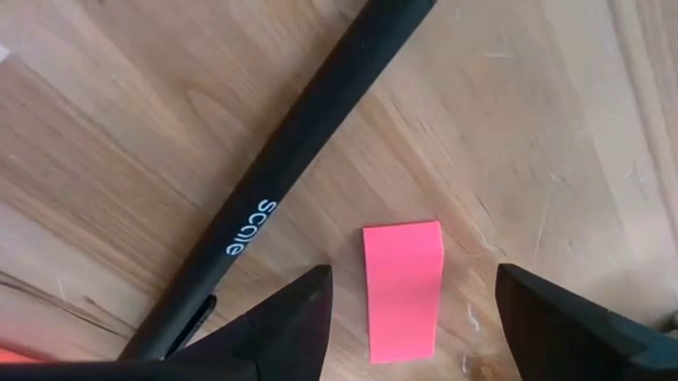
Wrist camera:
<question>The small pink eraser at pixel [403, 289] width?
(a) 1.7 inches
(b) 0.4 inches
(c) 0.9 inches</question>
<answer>c</answer>
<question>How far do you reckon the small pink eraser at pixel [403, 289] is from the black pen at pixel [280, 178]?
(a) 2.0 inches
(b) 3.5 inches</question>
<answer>a</answer>
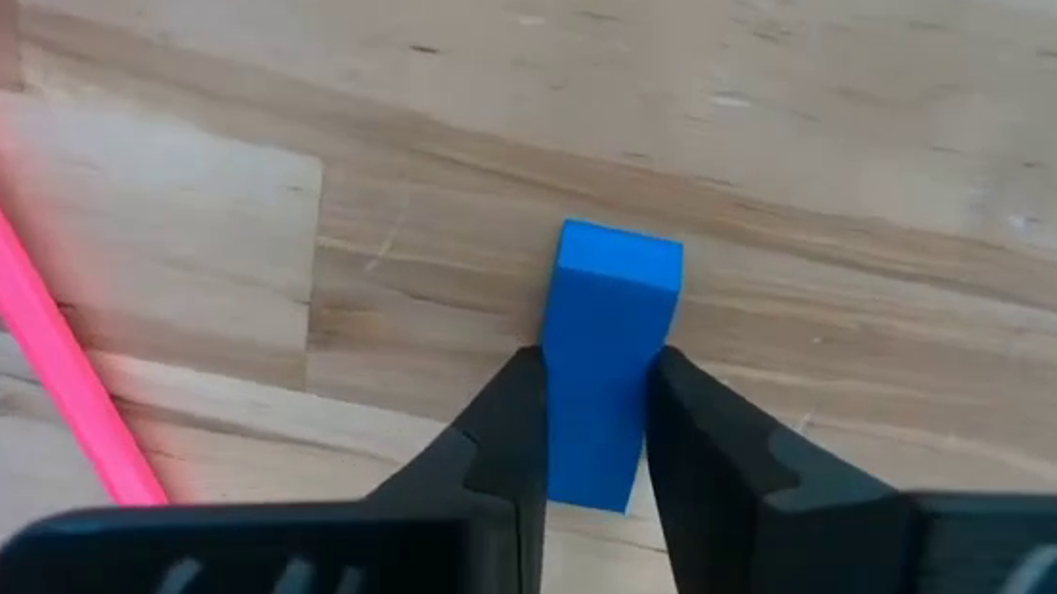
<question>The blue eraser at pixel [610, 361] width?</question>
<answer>0.6 inches</answer>
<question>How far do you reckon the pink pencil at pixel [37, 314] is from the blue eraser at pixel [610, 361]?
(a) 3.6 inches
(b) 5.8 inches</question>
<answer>a</answer>
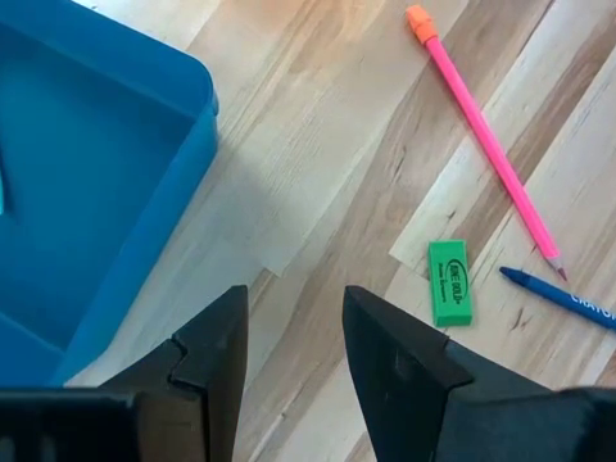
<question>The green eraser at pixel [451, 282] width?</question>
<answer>0.8 inches</answer>
